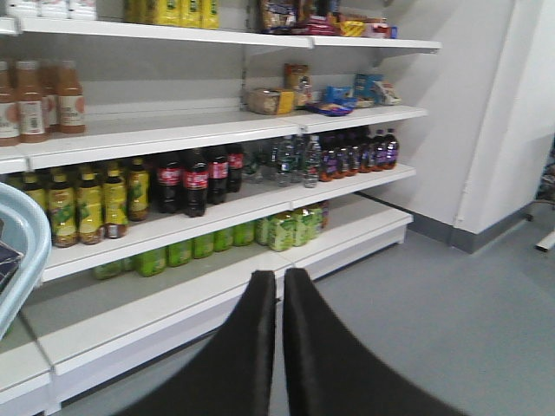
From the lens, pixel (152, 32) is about 1108 mm away.
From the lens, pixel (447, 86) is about 2200 mm away.
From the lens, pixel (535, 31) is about 1909 mm away.
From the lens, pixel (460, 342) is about 1507 mm away.
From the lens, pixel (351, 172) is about 2017 mm away.
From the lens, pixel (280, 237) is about 1770 mm away.
